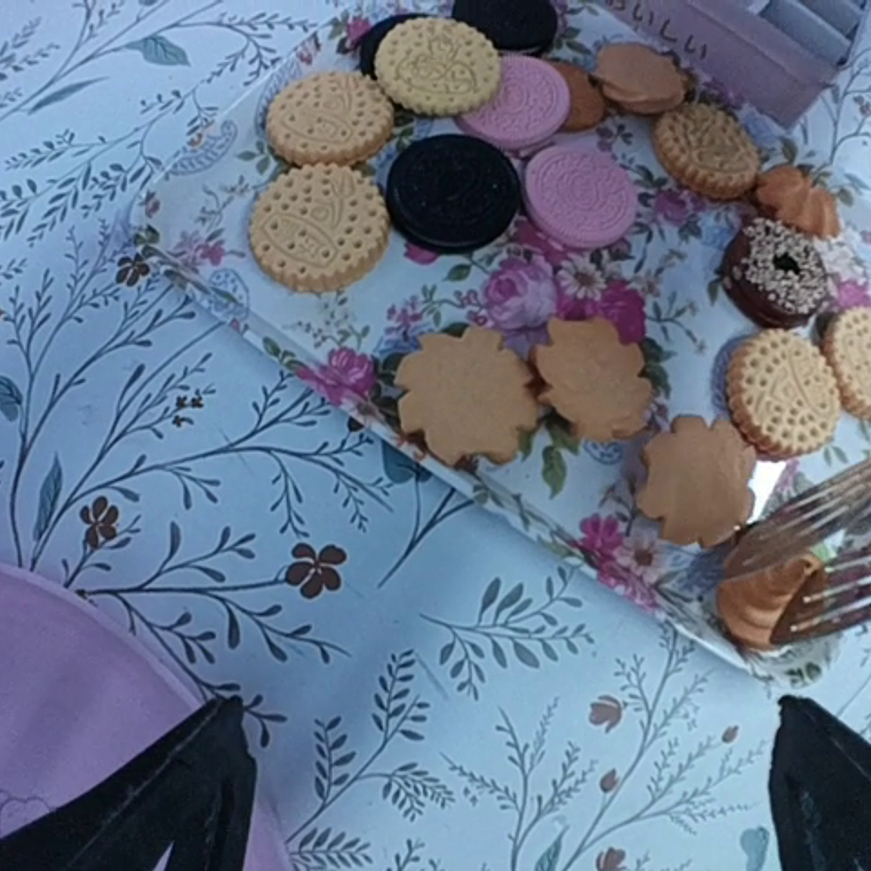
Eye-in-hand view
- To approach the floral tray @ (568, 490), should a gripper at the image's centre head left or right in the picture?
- right
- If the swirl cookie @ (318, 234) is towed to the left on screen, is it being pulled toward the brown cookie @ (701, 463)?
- no
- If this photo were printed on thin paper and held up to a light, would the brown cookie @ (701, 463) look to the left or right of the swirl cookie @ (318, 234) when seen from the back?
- left
